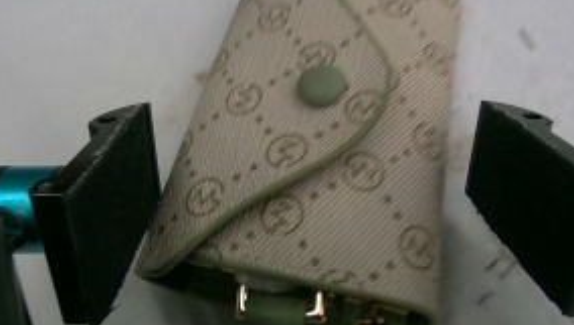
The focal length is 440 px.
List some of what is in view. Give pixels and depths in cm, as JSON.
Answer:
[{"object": "pouch", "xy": [336, 154], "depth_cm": 8.6}, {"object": "gold clasp", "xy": [316, 309], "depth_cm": 8.6}, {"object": "green stud", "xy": [320, 85], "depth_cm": 9.1}]

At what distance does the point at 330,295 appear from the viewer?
88 mm

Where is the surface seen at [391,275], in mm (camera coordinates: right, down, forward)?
(19, 21, 82)

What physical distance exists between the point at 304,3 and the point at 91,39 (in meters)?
0.09

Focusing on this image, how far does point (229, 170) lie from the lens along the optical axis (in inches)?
3.45

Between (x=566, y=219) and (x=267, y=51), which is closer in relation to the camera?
(x=566, y=219)

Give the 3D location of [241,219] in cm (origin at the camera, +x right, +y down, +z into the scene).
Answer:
(-0.9, 1.1, 8.6)

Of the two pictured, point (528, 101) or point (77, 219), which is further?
point (528, 101)

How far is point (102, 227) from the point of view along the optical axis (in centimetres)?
7.6

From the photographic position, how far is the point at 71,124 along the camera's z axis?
136 mm

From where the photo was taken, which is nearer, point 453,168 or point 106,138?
point 106,138

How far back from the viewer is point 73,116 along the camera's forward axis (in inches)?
5.43

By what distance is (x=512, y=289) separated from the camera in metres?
0.10

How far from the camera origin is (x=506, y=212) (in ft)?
0.29

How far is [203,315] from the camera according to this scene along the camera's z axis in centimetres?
10.4

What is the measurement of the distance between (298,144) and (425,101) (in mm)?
33

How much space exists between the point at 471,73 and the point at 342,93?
0.06 m

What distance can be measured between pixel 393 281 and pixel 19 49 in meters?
0.15
